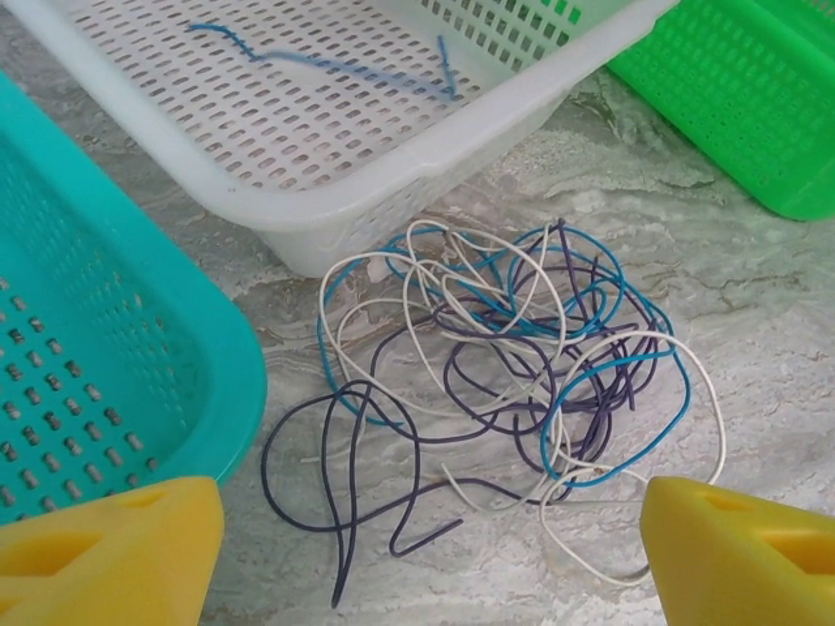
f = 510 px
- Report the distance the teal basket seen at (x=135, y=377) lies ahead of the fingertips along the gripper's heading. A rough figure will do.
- Roughly 12 centimetres ahead of the tips.
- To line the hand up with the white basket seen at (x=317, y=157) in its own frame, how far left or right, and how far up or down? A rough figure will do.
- Go 6 centimetres left and 3 centimetres up.
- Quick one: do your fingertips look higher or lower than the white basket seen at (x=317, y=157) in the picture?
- In the picture, the fingertips appear lower than the white basket seen at (x=317, y=157).
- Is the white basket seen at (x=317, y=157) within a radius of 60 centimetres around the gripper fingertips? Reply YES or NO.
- YES.
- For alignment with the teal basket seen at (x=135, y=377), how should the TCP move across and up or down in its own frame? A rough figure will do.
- Move the gripper 13 centimetres left and 5 centimetres down.
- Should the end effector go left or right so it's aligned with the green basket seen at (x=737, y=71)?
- Right, no doubt.
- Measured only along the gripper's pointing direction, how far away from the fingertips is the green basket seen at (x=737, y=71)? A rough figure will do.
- 24 centimetres in the pointing direction.
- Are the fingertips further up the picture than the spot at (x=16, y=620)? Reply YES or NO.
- YES.
